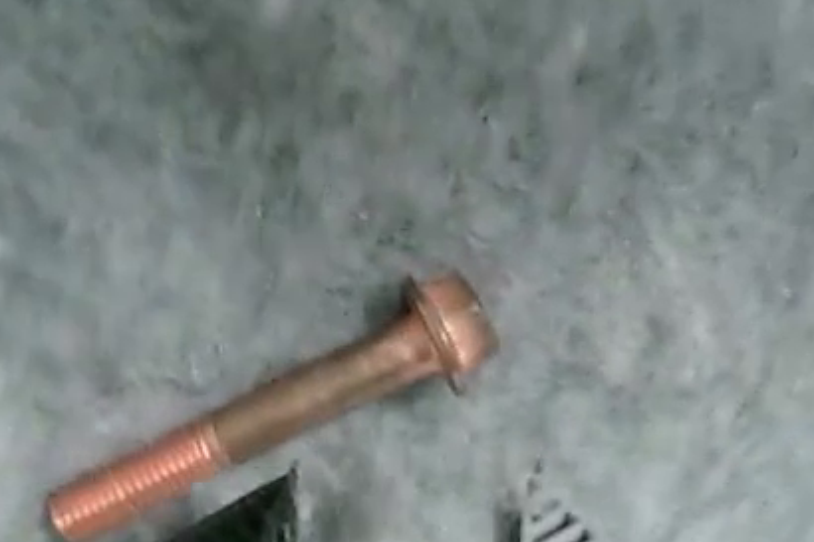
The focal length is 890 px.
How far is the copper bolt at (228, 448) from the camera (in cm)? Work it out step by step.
True size: about 8.0 cm
Edges: (67, 541), (481, 304)
Size in pixels = sqrt((481 - 67)^2 + (541 - 304)^2) = 477 px
Distance = focal length * true size / size in pixels = 890 * 8.0 / 477 = 14.9 cm
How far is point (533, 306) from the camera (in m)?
0.157
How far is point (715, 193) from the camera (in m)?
0.156
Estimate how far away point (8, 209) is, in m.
0.130
